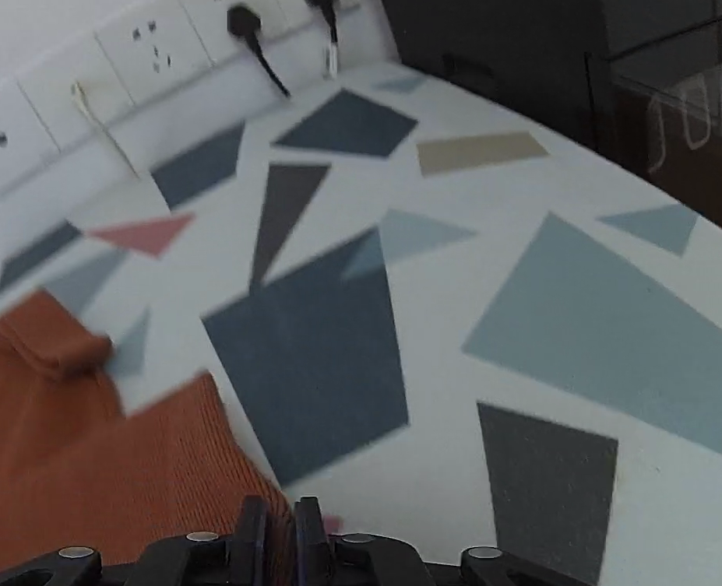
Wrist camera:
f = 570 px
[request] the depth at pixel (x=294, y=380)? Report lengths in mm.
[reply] around 284 millimeters
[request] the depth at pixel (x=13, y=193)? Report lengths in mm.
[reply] around 514 millimeters
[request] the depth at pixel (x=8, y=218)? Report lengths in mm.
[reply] around 523 millimeters
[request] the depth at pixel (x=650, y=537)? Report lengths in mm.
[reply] around 177 millimeters
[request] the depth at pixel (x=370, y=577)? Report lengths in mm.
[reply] around 84 millimeters
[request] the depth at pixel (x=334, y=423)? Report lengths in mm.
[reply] around 257 millimeters
